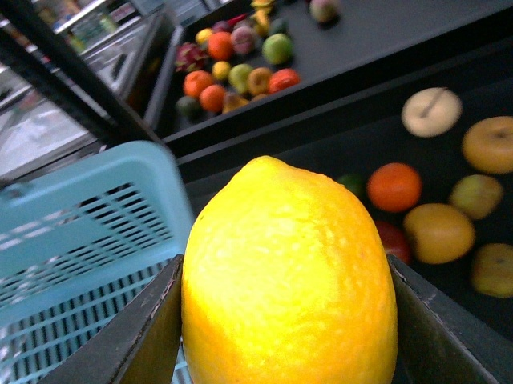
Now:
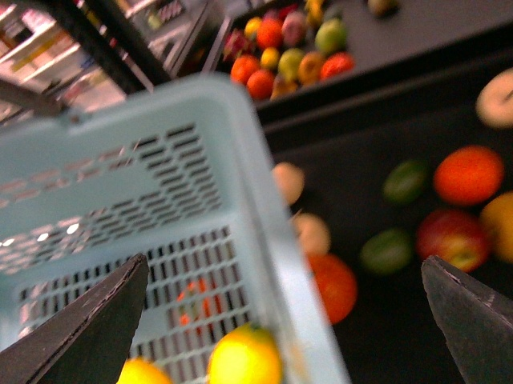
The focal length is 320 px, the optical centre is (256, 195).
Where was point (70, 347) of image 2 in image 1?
on the gripper
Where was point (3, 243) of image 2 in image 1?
out of view
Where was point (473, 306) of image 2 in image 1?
on the gripper
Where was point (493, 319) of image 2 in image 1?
on the gripper
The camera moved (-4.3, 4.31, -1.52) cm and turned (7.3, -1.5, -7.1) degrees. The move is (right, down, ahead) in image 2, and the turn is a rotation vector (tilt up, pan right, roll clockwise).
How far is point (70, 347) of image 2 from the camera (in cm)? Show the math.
Same point in image 1: it moves with the camera, so can't triangulate
Depth by eye ≈ 6.5 cm
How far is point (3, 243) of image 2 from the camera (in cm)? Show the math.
Same point in image 1: out of view, so can't triangulate
Depth by eye ≈ 31.0 cm
